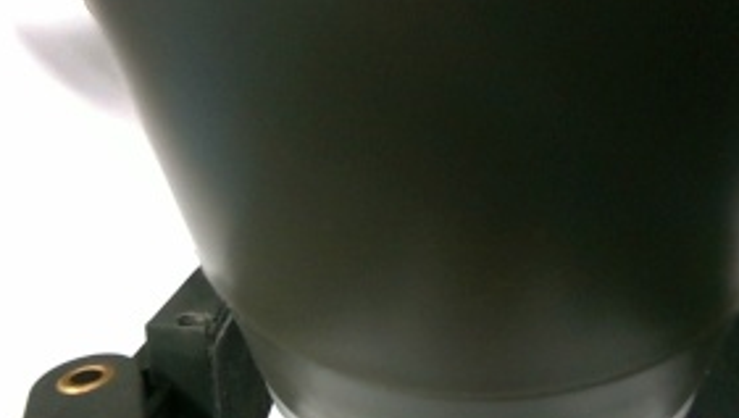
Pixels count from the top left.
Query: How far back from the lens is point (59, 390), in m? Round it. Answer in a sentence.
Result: The camera is 0.07 metres from point (59, 390).
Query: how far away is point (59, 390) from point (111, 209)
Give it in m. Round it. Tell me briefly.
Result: roughly 0.22 metres
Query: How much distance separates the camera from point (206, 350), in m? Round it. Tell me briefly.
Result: 0.07 metres.
